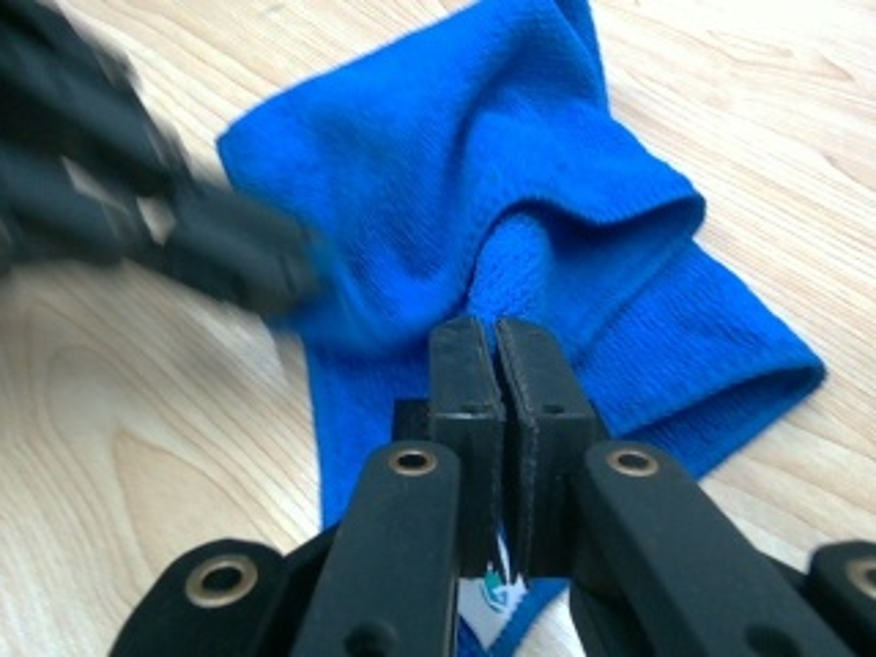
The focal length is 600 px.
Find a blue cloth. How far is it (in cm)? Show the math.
Pixel: (496, 209)
Edge pixels: (277, 326), (701, 206)
Apparent span = sqrt((701 - 277)^2 + (326 - 206)^2) = 441 px
Actual span ≈ 11.9 cm
Distance from the camera = focal length * actual span / apparent span = 600 * 11.9 / 441 = 16.2 cm
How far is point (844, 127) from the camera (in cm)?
21.4
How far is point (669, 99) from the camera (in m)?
0.233
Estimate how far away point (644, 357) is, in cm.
14.3
